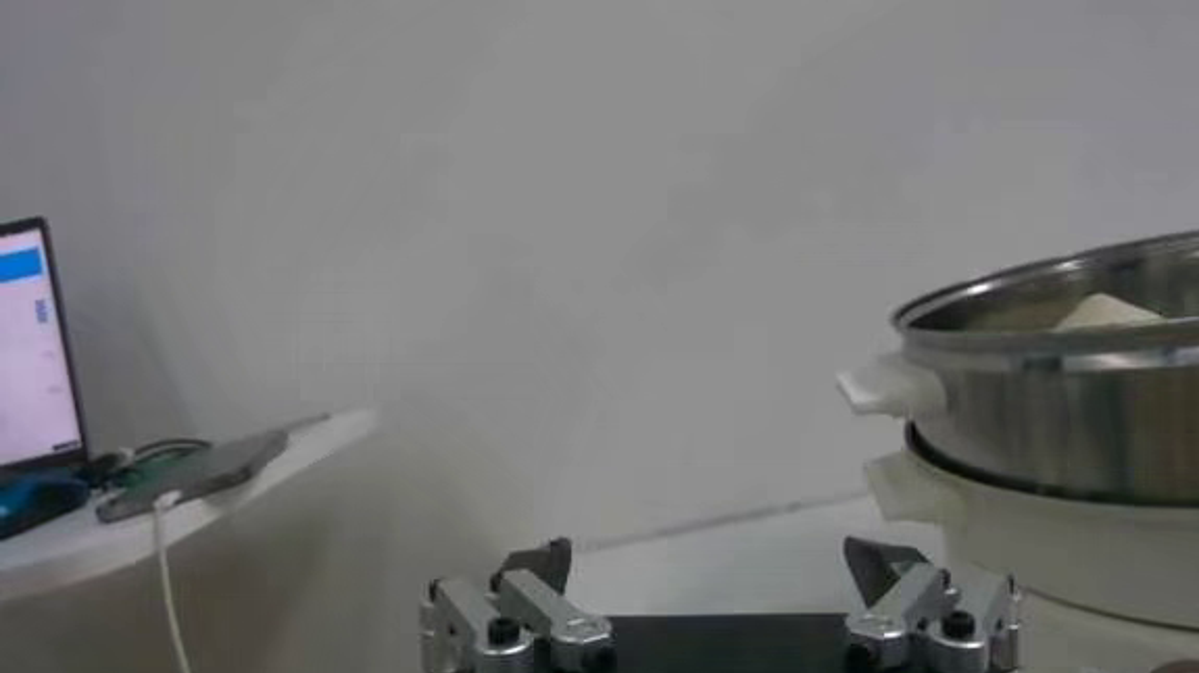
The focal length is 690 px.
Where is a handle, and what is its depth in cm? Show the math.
Position in the image: (897, 390)
Endpoints: (839, 385), (941, 385)
Span in pixels = 941 - 839 = 102 px
True span: about 5.6 cm
Depth = focal length * true span / span in pixels = 690 * 5.6 / 102 = 37.9 cm
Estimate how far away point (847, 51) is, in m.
0.644
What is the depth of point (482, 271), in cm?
70.5
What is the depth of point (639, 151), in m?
0.673
